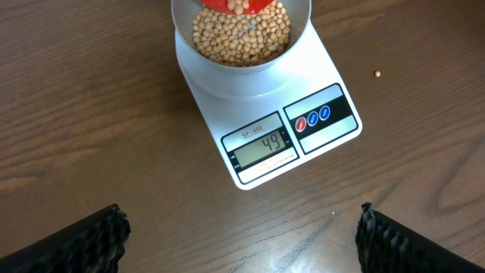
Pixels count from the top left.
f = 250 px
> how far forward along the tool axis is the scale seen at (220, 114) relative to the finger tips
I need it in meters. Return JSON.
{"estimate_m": 0.170}
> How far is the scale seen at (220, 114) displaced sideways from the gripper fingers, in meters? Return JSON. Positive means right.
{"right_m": -0.026}
